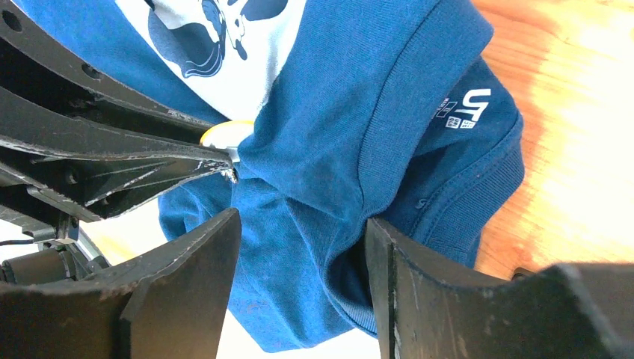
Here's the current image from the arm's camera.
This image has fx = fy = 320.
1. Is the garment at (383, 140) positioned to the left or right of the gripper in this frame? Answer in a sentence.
For alignment with the garment at (383, 140), the direction of travel is right.
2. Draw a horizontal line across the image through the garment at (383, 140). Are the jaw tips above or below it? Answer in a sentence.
The jaw tips appear below the garment at (383, 140) in the image.
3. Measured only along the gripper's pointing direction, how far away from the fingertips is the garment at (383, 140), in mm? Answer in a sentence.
In the pointing direction, the distance still to close between the jaws and the garment at (383, 140) is 8mm.
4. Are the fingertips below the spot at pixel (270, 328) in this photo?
No.
